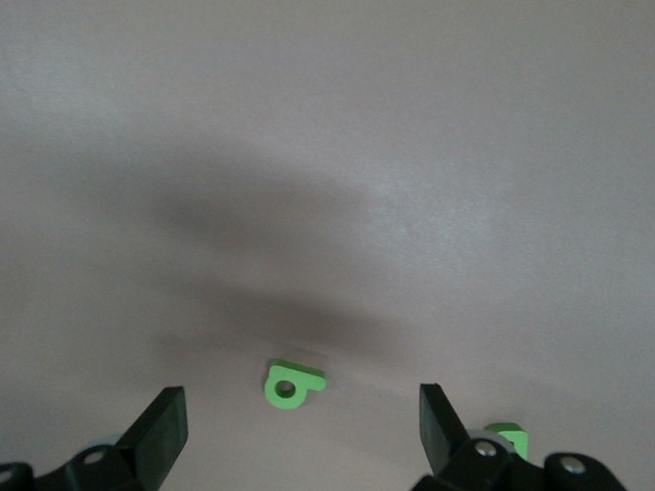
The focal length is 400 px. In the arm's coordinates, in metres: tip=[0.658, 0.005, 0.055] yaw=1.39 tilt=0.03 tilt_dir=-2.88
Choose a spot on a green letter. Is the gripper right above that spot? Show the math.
Green letter: pixel (292, 386)
Spot straight below the gripper: (310, 342)
Offset right in the picture ≈ -0.012 m
Offset up in the picture ≈ -0.026 m
Picture right, in the arm's axes = (cos(yaw), sin(yaw)) = (cos(1.39), sin(1.39)) = (0.180, 0.984)
Picture up, in the arm's axes = (-sin(yaw), cos(yaw)) = (-0.984, 0.180)
Move = offset right × picture right + offset up × picture up = -0.012 × (0.180, 0.984) + (-0.026) × (-0.984, 0.180) = (0.023, -0.016) m
Target = tip + move = (0.658, 0.005) + (0.023, -0.016) = (0.681, -0.011) m
Length of the move = √(0.023² + (-0.016)²) = 0.028 m
Lined up (within 0.02 m)? 0.028 ≥ 0.02, so no
